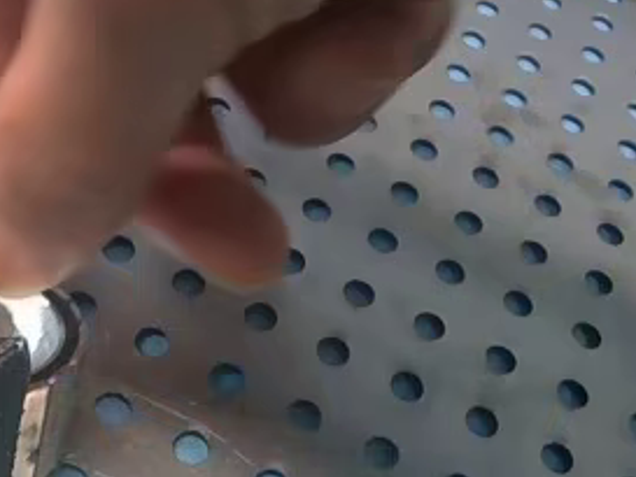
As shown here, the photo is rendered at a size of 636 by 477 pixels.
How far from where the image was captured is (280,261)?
0.16 metres

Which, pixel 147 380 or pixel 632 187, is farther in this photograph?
pixel 632 187

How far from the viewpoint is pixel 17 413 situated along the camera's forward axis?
9.6 cm

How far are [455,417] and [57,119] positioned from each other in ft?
0.36

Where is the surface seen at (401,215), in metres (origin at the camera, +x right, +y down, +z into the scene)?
(0.019, -0.005, 0.211)

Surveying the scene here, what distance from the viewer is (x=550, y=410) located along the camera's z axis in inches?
7.49

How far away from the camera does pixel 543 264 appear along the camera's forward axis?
0.703ft

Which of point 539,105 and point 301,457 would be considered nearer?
point 301,457

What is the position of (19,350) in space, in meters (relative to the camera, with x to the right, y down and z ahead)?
(-0.032, 0.012, 0.097)

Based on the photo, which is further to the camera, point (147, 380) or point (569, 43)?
point (569, 43)

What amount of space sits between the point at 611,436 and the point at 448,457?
37 mm

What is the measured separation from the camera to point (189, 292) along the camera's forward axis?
0.598ft

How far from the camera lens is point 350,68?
0.12 metres

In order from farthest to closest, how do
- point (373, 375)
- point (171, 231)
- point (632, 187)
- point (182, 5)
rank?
1. point (632, 187)
2. point (373, 375)
3. point (171, 231)
4. point (182, 5)

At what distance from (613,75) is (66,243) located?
19.2 centimetres

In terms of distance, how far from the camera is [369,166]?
0.22 metres

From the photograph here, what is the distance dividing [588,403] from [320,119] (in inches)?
3.99

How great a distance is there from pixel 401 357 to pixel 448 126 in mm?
70

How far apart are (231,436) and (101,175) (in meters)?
0.08

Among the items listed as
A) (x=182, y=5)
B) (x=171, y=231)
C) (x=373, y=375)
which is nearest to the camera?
(x=182, y=5)

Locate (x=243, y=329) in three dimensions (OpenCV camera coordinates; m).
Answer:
(-0.015, 0.018, 0.181)

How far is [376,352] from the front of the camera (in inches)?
7.35

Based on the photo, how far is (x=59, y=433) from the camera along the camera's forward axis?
152mm
